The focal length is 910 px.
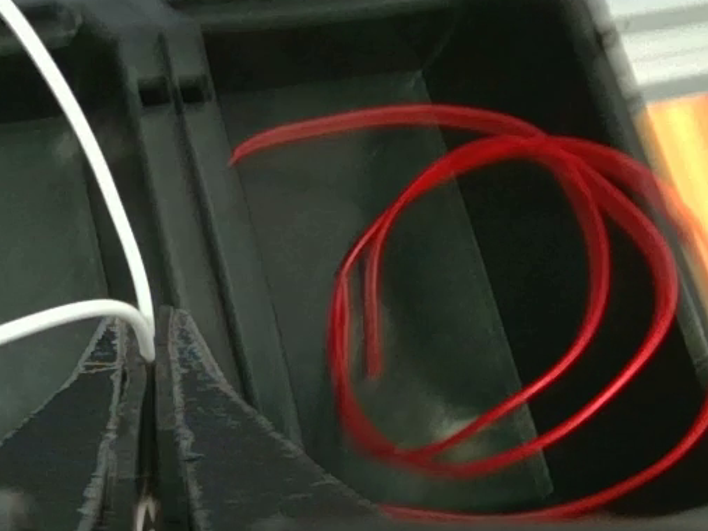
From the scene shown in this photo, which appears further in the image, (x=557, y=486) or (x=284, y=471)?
(x=557, y=486)

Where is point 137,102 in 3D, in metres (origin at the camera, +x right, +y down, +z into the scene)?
(-0.048, -0.036, 0.197)

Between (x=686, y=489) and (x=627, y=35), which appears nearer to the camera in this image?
(x=686, y=489)

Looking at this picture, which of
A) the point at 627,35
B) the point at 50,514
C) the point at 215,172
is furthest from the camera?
the point at 627,35

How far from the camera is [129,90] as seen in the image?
0.648 ft

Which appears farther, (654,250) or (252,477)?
(654,250)

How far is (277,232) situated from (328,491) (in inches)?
8.24

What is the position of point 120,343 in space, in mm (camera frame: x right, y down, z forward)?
(-32, 11, 121)

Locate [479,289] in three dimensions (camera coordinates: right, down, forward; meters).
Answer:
(0.038, 0.007, 0.307)

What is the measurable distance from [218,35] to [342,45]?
4.4cm

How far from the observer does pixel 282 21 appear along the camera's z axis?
0.260m

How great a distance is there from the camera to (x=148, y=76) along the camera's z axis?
0.200m

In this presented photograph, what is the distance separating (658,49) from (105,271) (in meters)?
0.258

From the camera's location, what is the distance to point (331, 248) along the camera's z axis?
29.1 cm

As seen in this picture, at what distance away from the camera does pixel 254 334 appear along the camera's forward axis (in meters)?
0.194

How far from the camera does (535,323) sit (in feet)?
0.949

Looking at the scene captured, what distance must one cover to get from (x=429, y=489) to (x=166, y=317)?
16.5cm

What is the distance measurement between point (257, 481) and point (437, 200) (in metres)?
0.234

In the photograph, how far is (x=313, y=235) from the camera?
0.290 metres

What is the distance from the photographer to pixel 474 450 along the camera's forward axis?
0.289 m

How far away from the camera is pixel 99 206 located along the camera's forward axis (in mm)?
257

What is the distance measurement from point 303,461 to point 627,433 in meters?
0.186

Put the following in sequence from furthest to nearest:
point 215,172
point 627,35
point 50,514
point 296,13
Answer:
1. point 627,35
2. point 296,13
3. point 215,172
4. point 50,514
